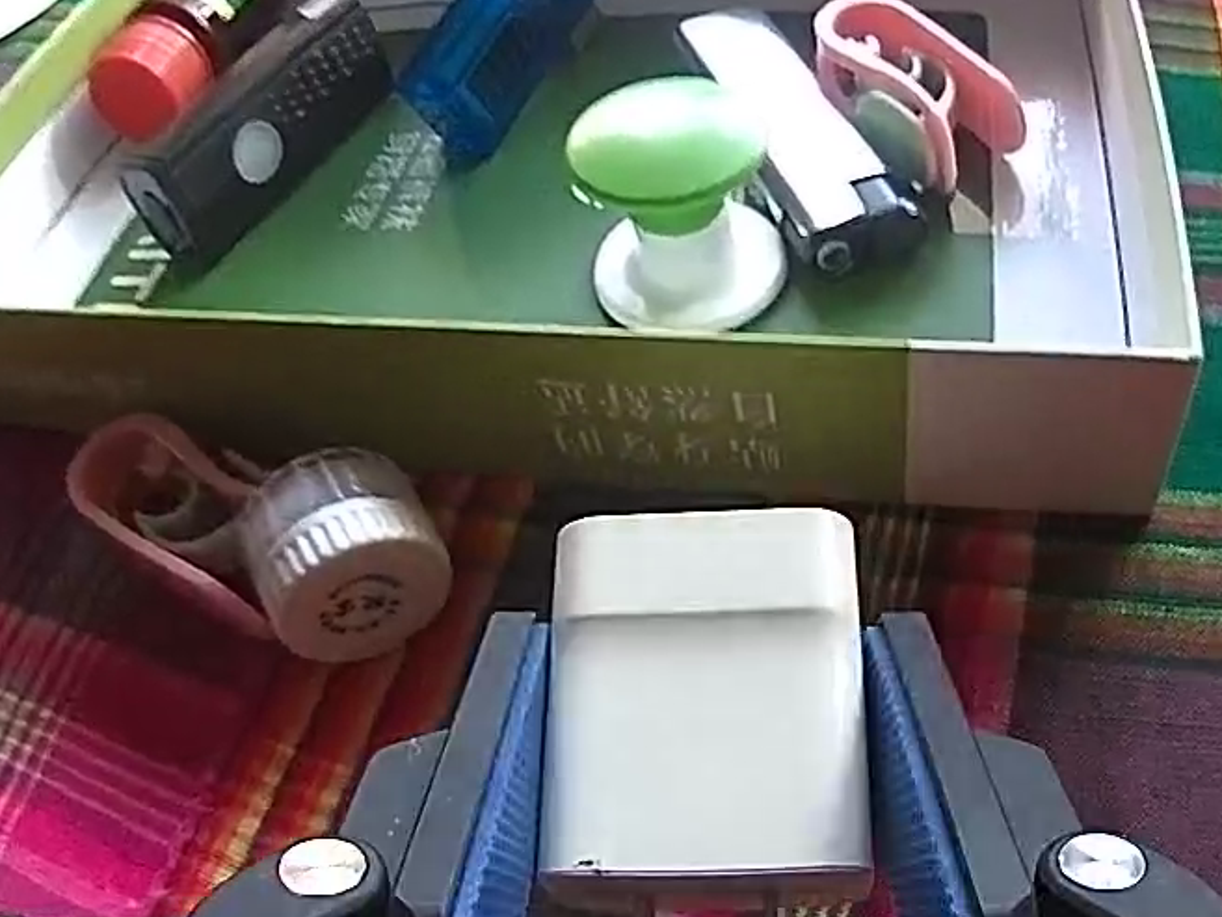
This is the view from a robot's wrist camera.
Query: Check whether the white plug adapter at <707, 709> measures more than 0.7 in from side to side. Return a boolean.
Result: True
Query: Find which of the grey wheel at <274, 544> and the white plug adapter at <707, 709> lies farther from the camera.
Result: The grey wheel is deeper.
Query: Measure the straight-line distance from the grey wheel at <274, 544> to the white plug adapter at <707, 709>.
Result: 0.07 m or so.
